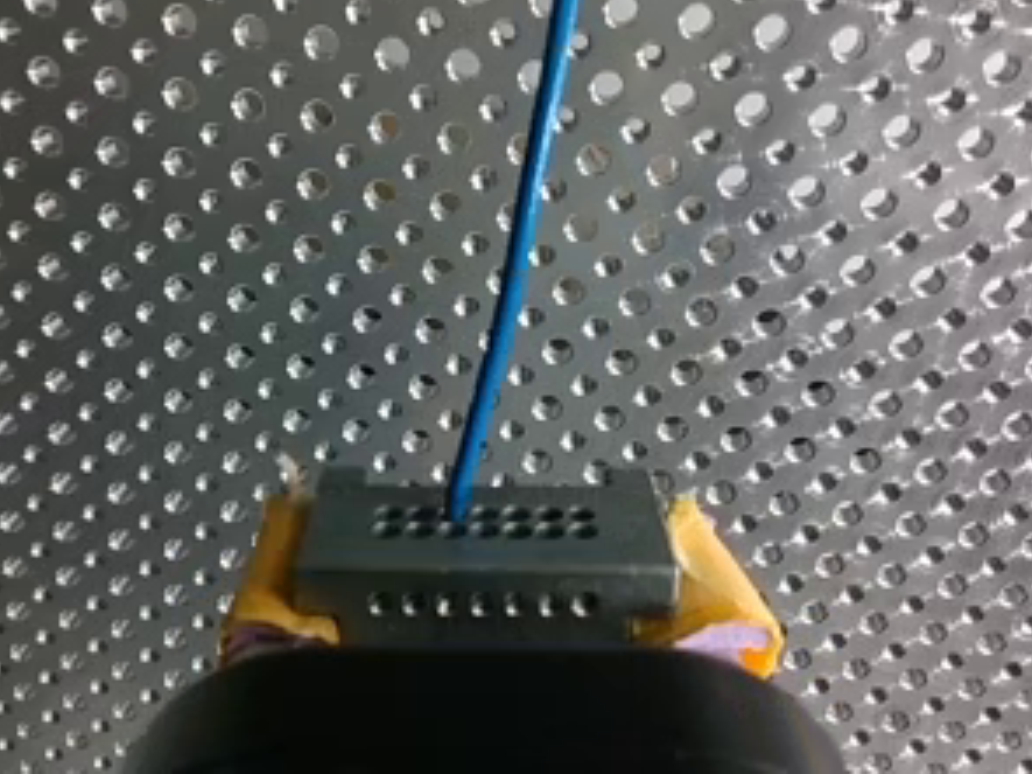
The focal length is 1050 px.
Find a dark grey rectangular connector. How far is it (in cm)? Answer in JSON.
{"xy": [554, 565], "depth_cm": 11.4}
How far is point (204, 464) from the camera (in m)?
0.358
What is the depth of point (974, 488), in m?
0.331
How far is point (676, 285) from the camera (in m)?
0.313
